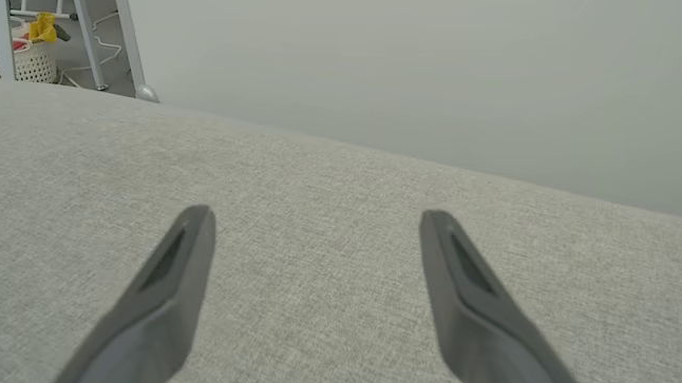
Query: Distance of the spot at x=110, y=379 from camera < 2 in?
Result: No
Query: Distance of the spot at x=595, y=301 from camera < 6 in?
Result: No
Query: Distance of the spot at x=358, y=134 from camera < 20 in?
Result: No
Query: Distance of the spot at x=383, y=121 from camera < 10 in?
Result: No
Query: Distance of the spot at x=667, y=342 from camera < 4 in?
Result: No
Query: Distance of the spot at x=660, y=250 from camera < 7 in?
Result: No
